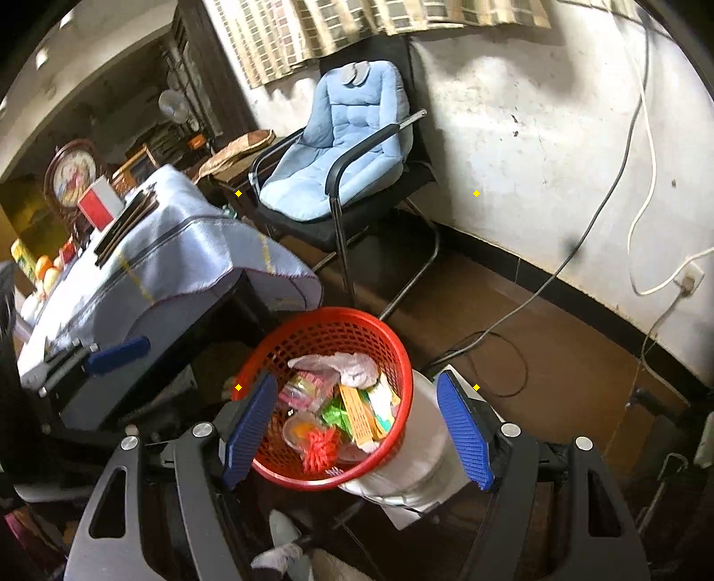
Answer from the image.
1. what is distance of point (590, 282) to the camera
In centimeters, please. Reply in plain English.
I'd estimate 63.3 centimetres.
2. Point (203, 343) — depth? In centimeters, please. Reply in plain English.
Its depth is about 31.5 centimetres.
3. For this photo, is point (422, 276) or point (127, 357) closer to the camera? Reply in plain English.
Point (127, 357) is closer.
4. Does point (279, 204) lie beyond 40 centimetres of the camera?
yes
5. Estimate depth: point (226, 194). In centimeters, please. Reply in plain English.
Maybe 142.5 centimetres.
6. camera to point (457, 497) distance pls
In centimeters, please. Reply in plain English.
Estimated at 51.4 centimetres.
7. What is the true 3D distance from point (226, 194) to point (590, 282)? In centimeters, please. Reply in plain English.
Roughly 181.9 centimetres.
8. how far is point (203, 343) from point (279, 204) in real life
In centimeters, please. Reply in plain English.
60.9 centimetres
